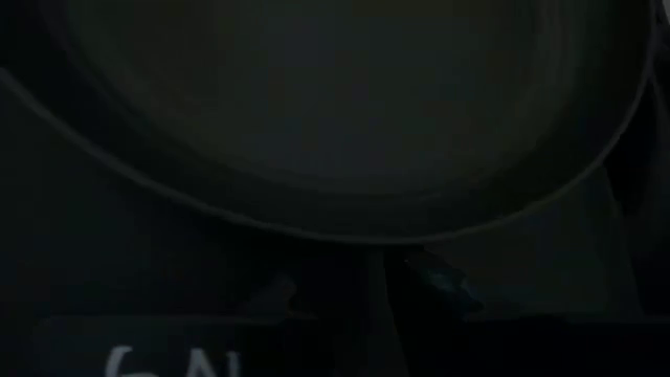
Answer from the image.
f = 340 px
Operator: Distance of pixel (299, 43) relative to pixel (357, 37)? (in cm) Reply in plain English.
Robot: A string stretched from pixel (357, 37) to pixel (299, 43) would measure 2.5 cm.
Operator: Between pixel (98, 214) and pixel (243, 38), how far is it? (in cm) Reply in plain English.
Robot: The Euclidean distance from pixel (243, 38) to pixel (98, 214) measures 8.1 cm.
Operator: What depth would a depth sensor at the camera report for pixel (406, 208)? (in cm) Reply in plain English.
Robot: In camera coordinates, pixel (406, 208) has a depth of 12.6 cm.
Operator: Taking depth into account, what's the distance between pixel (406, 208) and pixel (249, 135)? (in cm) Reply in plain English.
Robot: Between pixel (406, 208) and pixel (249, 135), the distance is 6.4 cm.
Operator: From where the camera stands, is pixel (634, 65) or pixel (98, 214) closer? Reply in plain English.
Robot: Comparing pixel (634, 65) with pixel (98, 214), the nearer to the camera is pixel (98, 214).
